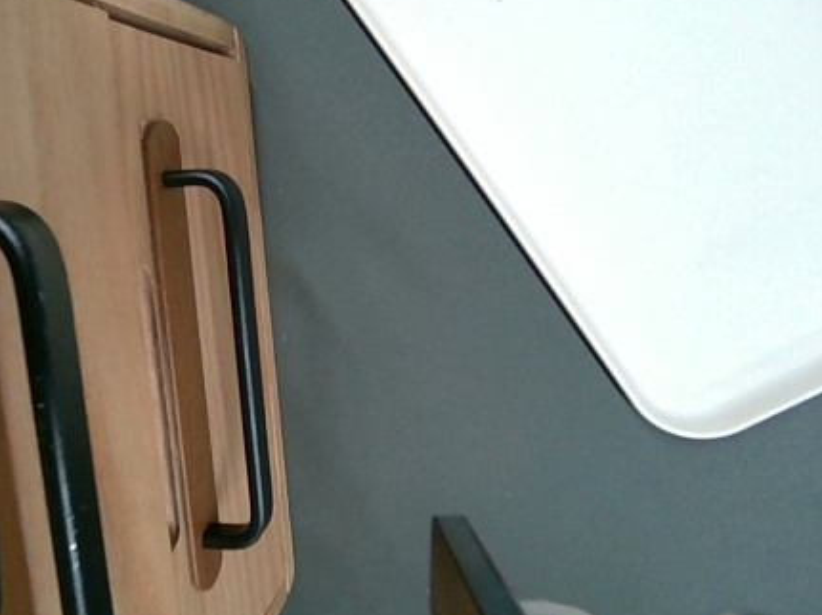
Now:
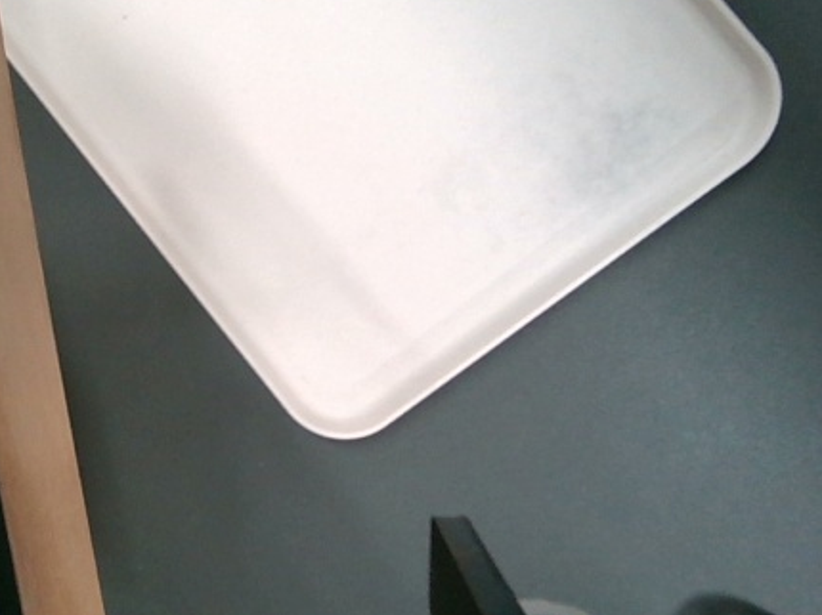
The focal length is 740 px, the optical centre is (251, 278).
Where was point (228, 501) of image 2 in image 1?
[546, 484]
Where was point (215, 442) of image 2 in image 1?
[540, 426]
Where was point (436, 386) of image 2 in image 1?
[796, 396]
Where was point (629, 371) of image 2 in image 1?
out of view
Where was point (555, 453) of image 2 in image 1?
out of view
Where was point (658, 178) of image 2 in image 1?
out of view
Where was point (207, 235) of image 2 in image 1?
[562, 225]
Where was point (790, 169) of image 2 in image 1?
out of view
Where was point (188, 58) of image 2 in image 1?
[565, 43]
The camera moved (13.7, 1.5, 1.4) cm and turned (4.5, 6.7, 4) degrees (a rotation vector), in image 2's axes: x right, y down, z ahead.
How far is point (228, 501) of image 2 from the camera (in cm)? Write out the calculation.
In image 1: (546, 484)
Lens distortion: small
With the camera's turn undone = (546, 484) rotated by (-4.5, -6.7, -4) degrees = (471, 520)
Disparity in x = 471 - 228 = 243 px
Pixels from centre = 471 - 251 = 220 px
Depth = (focal length * move right - pixels from centre * move ahead) / disparity = (740 * 13.7 - 220 * 1.4) / 243 = (10138 - 308) / 243 = 9830 / 243 = 40.5 cm
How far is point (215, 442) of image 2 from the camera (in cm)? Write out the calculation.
In image 1: (540, 426)
Lens distortion: small
With the camera's turn undone = (540, 426) rotated by (-4.5, -6.7, -4) degrees = (460, 463)
Disparity in x = 460 - 215 = 245 px
Pixels from centre = 460 - 251 = 209 px
Depth = (focal length * move right - pixels from centre * move ahead) / disparity = (740 * 13.7 - 209 * 1.4) / 245 = (10138 - 292.6) / 245 = 9845.4 / 245 = 40.2 cm
